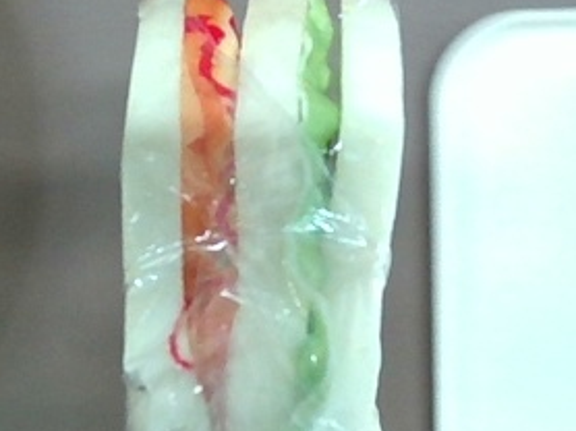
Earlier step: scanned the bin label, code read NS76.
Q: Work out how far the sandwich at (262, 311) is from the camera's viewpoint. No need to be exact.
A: 13 cm.
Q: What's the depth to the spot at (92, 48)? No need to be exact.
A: 32 cm.
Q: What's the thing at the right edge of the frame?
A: It's a smooth white object with a rounded corner, possibly a tray, only partly in view.
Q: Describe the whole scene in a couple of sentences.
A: A wrapped sandwich with white bread runs from the top to the bottom of the frame, with orange-red filling in one layer and green in the other. To its right is part of a white object with a rounded corner, and the background is a plain grey-brown surface.
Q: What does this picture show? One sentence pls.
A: A layered white-bread sandwich in clear plastic wrap, seen edge-on beside a white object on a grey-brown surface.
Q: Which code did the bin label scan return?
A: The bin label scan returned NS76.
